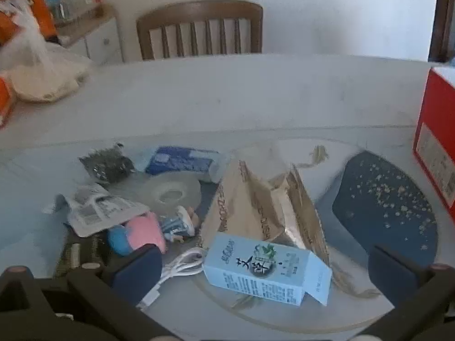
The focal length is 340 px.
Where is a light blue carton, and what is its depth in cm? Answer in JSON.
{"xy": [250, 267], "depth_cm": 21.5}
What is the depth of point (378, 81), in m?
0.540
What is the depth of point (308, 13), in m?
1.167
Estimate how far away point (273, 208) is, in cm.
25.6
